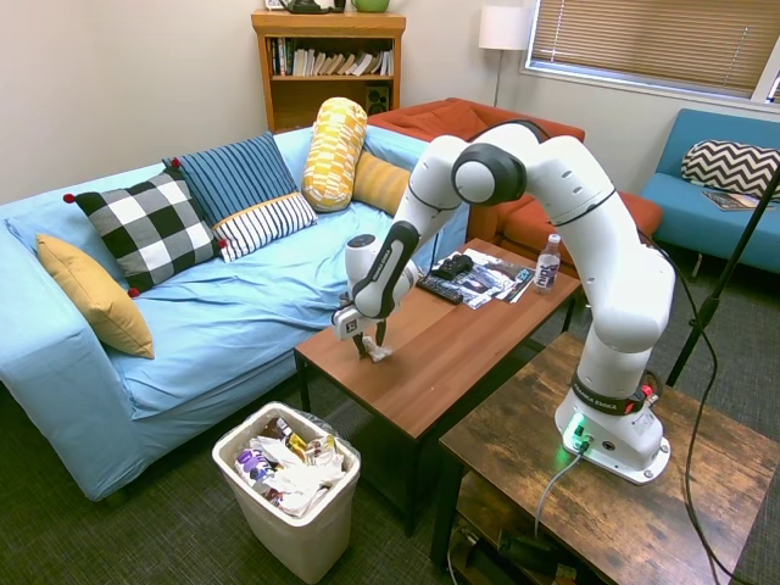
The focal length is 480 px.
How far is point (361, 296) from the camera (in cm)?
104.2
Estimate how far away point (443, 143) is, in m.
0.866
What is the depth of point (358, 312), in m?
1.200
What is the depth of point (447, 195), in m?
0.897
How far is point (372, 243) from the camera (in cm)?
110.3
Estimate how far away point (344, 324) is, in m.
1.187
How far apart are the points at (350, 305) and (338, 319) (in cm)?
4.7
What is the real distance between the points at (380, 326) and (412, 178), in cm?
46.8
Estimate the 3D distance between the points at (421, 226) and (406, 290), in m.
0.196
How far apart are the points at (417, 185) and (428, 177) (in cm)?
3.4
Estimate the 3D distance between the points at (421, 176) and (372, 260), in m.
0.270
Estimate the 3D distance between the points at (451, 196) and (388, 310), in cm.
28.2
